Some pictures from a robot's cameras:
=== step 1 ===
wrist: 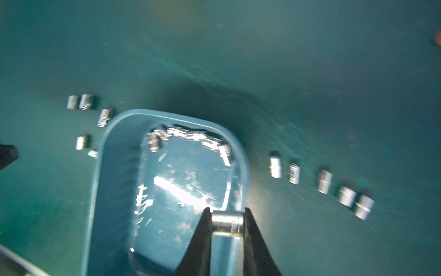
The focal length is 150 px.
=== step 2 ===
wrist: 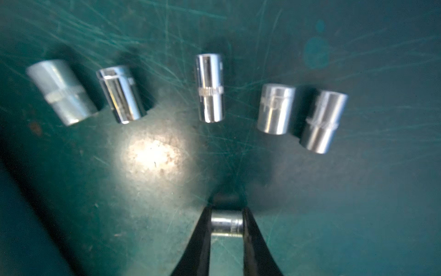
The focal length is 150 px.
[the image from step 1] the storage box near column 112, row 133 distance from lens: 6.7 inches
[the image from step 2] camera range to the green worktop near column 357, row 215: 3.9 inches
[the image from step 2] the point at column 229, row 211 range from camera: 3.6 inches
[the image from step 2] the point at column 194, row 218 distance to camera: 3.9 inches
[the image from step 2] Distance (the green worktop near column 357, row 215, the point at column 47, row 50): 7.3 inches
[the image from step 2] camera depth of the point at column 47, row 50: 2.6 inches
